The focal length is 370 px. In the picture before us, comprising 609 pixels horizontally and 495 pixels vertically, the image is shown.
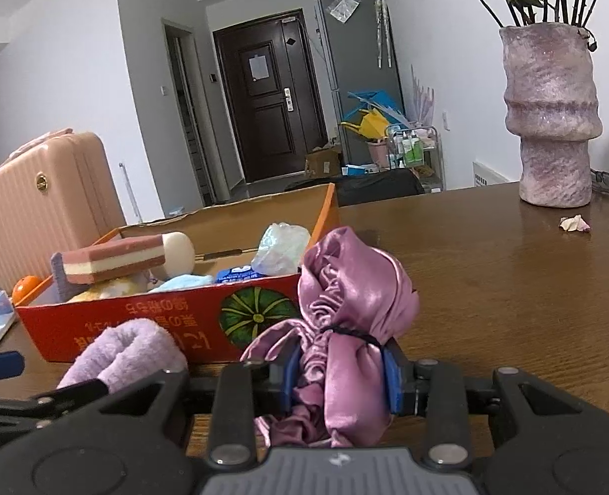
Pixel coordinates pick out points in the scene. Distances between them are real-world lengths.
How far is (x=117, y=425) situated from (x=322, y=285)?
0.094m

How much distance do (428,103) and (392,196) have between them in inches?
42.24

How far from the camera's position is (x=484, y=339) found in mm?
230

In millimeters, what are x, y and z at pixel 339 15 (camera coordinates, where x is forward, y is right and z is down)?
(2472, 227, -1808)

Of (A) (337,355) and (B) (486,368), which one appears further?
(B) (486,368)

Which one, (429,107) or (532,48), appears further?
(429,107)

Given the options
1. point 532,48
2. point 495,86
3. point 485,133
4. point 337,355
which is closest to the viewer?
point 337,355

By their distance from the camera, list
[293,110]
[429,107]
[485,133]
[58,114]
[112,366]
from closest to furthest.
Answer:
1. [112,366]
2. [485,133]
3. [429,107]
4. [58,114]
5. [293,110]

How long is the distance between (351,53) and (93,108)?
206.7cm

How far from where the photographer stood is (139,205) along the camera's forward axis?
108.51 inches

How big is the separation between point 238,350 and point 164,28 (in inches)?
143.55

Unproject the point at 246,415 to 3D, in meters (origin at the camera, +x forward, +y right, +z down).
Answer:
(0.070, -0.012, 0.034)

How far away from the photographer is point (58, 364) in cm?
31.6

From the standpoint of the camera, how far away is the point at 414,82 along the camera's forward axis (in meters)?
2.140

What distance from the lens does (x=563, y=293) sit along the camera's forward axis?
0.246m

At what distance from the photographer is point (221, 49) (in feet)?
13.734

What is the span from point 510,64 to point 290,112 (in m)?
4.391

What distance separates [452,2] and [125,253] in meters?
1.400

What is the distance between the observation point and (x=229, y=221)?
1.532 feet

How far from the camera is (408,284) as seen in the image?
133mm

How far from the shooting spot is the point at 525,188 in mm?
428

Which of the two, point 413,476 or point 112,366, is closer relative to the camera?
point 413,476

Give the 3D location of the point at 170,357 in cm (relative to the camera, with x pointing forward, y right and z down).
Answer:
(23.8, -9.4, 7.5)
